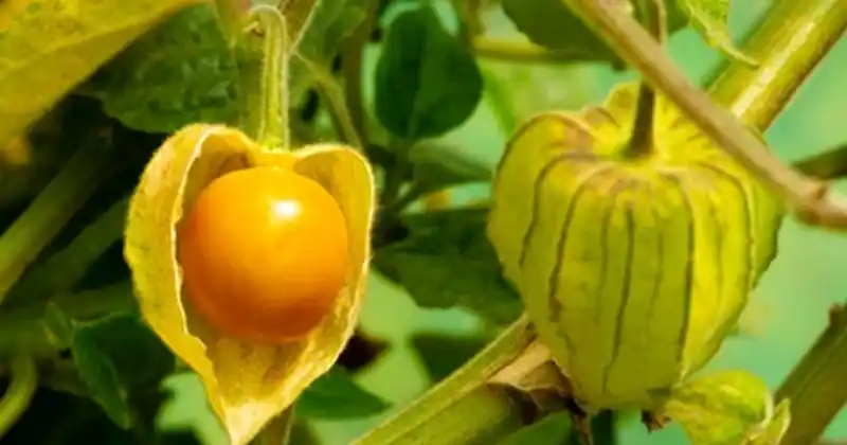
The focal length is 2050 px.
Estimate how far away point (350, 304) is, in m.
0.224
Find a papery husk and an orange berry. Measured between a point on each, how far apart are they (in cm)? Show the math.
Papery husk: pixel (630, 246), depth ~ 22.5 cm
Orange berry: pixel (263, 254), depth ~ 21.4 cm
Difference across the image ~ 3.9 cm
Depth difference = 22.5 - 21.4 = 1.1 cm
Total distance = sqrt(difference across the image**2 + depth difference**2) = sqrt(3.9**2 + 1.1**2) = 4.1 cm
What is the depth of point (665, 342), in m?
0.230
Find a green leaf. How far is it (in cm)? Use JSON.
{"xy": [450, 265], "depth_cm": 29.2}
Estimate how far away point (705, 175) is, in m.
0.225
